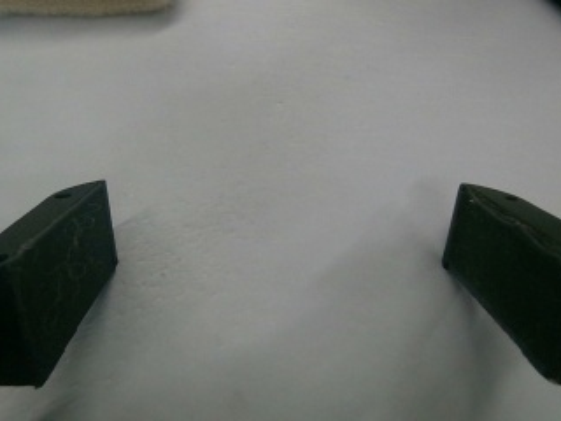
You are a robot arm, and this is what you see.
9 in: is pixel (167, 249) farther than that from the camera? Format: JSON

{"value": false}

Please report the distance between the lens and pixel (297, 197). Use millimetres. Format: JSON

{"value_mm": 109}

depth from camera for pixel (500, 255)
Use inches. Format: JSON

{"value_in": 2.9}

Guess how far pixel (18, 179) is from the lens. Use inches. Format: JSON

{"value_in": 4.1}

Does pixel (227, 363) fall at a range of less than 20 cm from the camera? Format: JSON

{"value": true}

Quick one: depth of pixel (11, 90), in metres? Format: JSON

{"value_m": 0.116}

